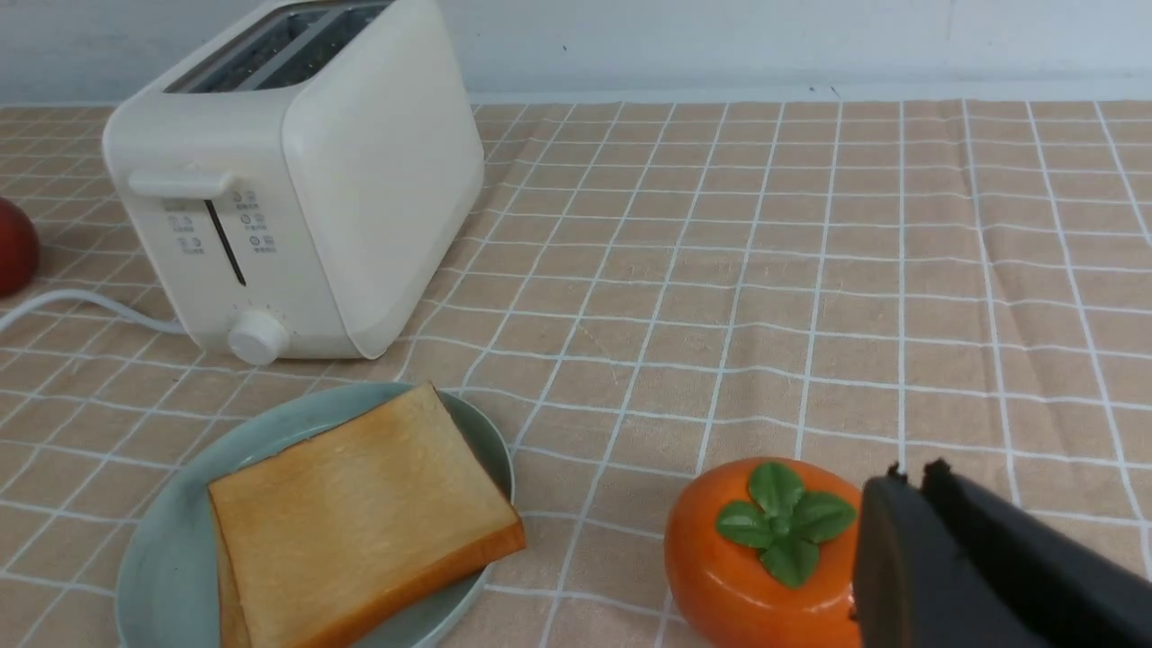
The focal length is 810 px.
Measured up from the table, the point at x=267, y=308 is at 61 millimeters.
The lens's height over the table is 310 millimeters.
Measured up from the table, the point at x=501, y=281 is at 0 millimeters.
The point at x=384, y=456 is 35 millimeters above the table.
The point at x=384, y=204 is 91 millimeters above the table.
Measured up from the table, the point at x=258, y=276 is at 82 millimeters.
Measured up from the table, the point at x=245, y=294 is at 70 millimeters.
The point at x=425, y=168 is 82 millimeters above the table.
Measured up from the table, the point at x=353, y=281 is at 71 millimeters.
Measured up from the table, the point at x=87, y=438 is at 0 millimeters.
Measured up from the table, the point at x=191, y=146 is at 154 millimeters.
